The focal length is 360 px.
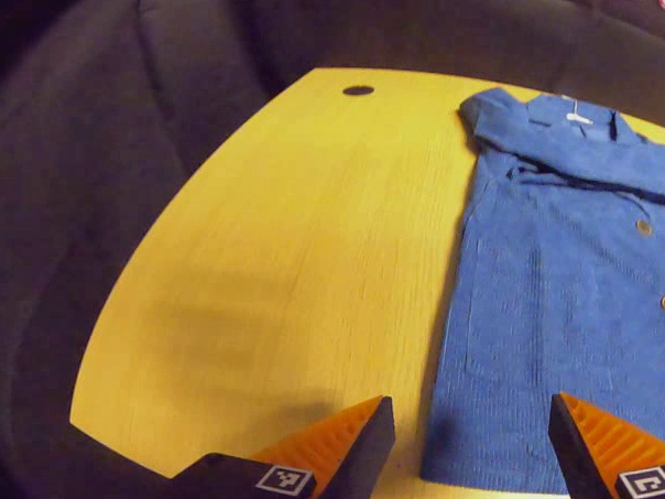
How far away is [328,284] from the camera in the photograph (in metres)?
0.252

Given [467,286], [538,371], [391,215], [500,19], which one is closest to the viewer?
[538,371]

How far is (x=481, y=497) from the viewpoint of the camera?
0.132 m

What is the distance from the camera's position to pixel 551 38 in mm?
461

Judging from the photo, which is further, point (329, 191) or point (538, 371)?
point (329, 191)

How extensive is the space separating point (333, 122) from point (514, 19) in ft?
1.352

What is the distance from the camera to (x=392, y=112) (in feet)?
1.538

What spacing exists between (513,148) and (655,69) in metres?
0.505

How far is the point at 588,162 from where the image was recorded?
29.1cm

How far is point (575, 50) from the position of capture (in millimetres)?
460

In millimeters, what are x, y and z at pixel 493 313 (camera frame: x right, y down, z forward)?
(103, 47, 206)

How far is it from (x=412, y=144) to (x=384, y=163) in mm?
57

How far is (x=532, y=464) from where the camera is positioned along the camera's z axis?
133mm

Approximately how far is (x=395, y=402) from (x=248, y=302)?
130 mm

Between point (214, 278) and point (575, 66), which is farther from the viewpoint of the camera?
point (575, 66)

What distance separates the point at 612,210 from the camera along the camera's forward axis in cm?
26.4

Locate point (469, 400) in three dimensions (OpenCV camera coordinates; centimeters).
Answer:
(7.2, 9.7, 17.0)

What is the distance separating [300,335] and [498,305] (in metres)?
0.134

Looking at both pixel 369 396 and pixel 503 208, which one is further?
pixel 503 208

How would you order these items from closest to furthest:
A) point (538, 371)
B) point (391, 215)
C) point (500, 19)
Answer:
point (538, 371)
point (391, 215)
point (500, 19)

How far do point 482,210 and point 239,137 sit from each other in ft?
1.121

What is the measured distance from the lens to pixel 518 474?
0.132m

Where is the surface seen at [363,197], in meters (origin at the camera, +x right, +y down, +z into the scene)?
(0.027, -0.053, 0.320)
